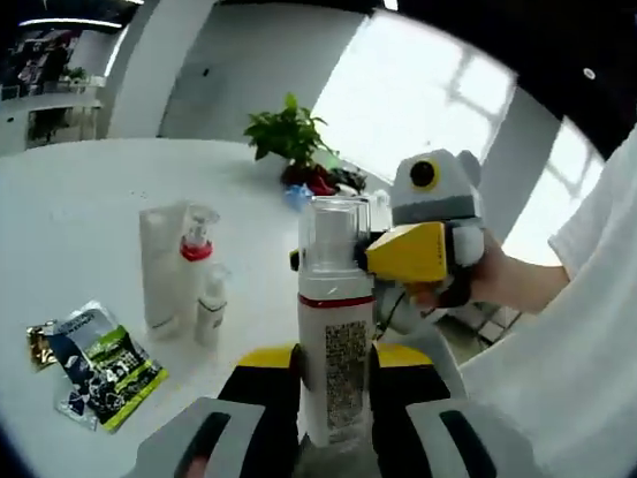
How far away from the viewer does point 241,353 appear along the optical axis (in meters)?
0.301

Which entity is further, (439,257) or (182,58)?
(182,58)

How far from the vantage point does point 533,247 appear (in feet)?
5.737

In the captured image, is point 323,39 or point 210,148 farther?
point 323,39

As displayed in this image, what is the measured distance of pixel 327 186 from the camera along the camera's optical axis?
111.8 cm

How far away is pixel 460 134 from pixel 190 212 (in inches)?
91.44

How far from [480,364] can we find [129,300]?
463 millimetres

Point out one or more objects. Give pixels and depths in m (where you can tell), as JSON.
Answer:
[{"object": "small white dropper bottle", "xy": [211, 305], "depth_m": 0.241}, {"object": "red band", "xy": [197, 249]}, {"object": "inverted white squeeze tube", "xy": [158, 267], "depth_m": 0.200}, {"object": "red collar", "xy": [335, 302], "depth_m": 0.086}, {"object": "white round table", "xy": [37, 220]}, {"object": "potted green plant", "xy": [289, 137], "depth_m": 0.887}]

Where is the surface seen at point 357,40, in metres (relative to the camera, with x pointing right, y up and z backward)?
(0.378, 2.022, -1.860)

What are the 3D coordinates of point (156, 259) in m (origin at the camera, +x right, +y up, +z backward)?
(-0.154, -0.019, -0.194)

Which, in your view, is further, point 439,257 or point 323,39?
point 323,39

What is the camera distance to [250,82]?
7.511 ft

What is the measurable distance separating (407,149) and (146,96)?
2.779 metres

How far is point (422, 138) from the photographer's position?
1.959m

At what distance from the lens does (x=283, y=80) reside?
2.197 meters

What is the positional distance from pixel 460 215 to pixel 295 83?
2.596 m

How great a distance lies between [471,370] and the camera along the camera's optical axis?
202mm

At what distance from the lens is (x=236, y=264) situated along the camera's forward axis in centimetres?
46.6
